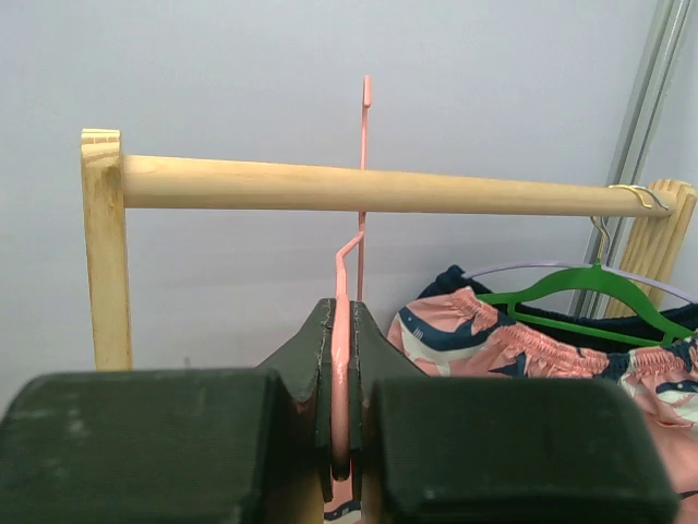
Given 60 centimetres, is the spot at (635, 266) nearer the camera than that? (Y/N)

Y.

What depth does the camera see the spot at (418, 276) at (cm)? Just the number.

53.5

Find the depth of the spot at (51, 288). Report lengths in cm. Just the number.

38.3

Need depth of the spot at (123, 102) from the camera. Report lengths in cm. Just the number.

35.8

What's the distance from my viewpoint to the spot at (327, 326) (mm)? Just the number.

118

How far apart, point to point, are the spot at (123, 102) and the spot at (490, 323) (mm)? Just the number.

413

